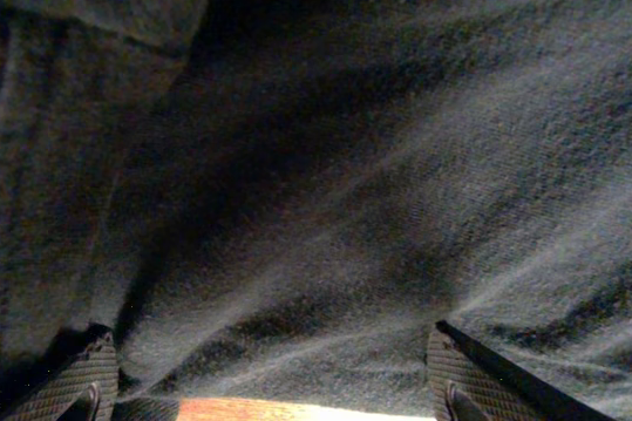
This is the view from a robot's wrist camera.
Q: how far to strafe and how far to raise or lower to aim at the cloth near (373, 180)
[mm] Reply in plain English.
A: To aim the arm at the cloth, jog it 22 mm right and 43 mm up.
